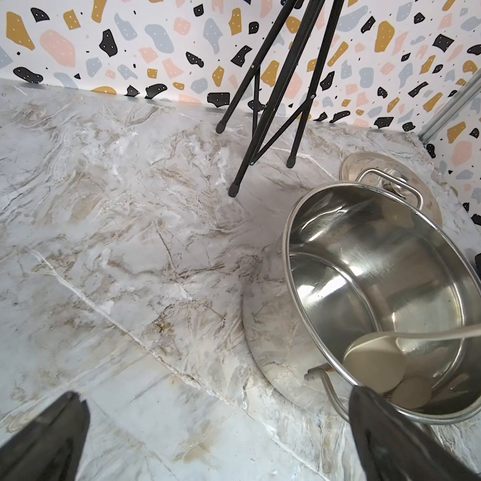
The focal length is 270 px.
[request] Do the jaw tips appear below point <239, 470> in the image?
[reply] No.
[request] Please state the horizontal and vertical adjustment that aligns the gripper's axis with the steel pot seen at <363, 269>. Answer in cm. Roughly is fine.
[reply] The gripper should go 25 centimeters to the right and 15 centimeters down.
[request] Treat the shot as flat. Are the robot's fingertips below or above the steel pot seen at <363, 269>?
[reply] In the shot, the robot's fingertips are below the steel pot seen at <363, 269>.
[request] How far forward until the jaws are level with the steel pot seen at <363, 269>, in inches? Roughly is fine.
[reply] 13 inches ahead.
